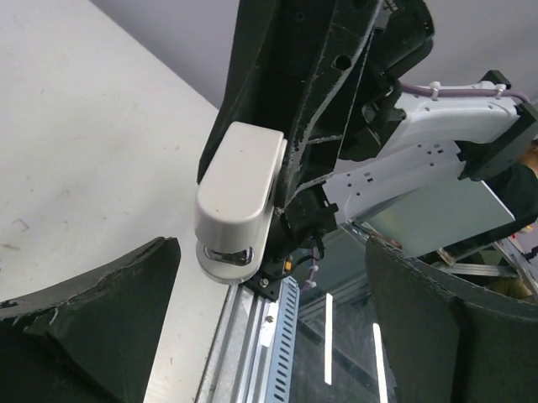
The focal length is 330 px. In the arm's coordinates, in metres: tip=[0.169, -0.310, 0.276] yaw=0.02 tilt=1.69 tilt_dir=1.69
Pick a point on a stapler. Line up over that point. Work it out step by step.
Stapler: pixel (239, 197)
Going straight down, the gripper lands at: (80, 394)
Error right in the picture ≈ -0.036 m, after correcting for the viewing angle (in raw pixels, the point is right of the landing spot)
Error up in the picture ≈ -0.021 m, after correcting for the viewing angle (in raw pixels, the point is above the landing spot)
Picture right, in the arm's axes = (cos(yaw), sin(yaw)) = (cos(0.02), sin(0.02)) = (1.000, 0.020)
Picture up, in the arm's axes = (-sin(yaw), cos(yaw)) = (-0.020, 1.000)
Move = error right × picture right + error up × picture up = -0.036 × (1.000, 0.020) + (-0.021) × (-0.020, 1.000) = (-0.036, -0.022) m
New position = tip + move = (0.169, -0.310) + (-0.036, -0.022) = (0.133, -0.332) m
Distance to move = √((-0.036)² + (-0.022)²) = 0.042 m
Lined up before moving (within 0.02 m)? 0.042 ≥ 0.02, so no
